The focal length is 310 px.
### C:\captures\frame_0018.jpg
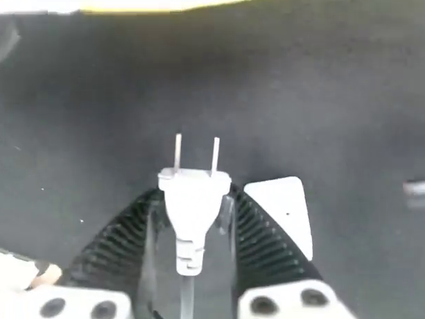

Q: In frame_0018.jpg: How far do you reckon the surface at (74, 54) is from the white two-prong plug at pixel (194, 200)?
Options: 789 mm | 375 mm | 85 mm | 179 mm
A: 85 mm
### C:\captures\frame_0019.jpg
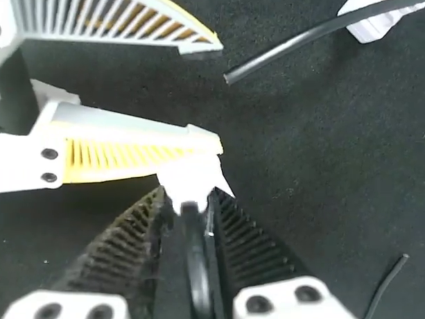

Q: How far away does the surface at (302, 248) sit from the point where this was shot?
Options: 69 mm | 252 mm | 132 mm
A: 252 mm
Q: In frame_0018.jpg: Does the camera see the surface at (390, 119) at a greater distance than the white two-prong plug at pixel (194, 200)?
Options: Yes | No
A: Yes
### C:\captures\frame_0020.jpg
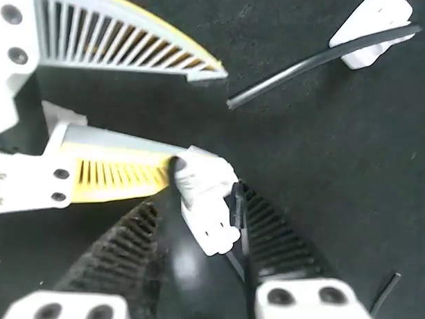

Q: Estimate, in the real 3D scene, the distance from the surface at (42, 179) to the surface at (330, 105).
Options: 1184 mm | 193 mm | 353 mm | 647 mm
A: 193 mm
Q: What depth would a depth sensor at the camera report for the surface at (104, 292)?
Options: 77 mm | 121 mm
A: 77 mm
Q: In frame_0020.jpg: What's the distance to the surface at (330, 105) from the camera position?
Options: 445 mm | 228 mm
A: 228 mm
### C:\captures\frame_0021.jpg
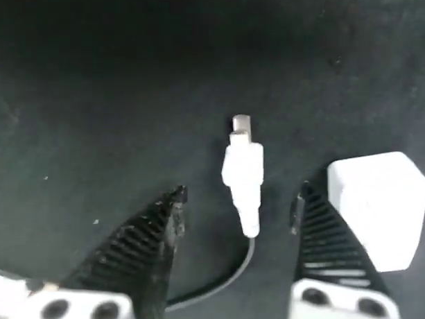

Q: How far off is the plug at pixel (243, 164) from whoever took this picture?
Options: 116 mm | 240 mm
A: 116 mm
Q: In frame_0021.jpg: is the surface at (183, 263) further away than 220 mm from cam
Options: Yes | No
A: No
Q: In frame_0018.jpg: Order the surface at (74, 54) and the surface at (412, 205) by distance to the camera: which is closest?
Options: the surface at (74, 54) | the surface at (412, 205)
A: the surface at (74, 54)
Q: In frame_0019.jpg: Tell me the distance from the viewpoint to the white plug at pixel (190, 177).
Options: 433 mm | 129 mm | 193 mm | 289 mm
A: 129 mm
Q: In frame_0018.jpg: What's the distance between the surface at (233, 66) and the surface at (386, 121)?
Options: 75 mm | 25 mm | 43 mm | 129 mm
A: 75 mm
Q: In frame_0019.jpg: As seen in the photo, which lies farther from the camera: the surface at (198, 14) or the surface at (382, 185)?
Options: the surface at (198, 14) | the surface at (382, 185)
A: the surface at (382, 185)
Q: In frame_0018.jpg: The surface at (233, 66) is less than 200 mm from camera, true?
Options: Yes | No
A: Yes
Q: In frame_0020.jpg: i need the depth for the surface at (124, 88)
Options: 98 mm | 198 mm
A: 198 mm
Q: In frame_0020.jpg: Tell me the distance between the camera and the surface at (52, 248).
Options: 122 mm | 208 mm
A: 208 mm
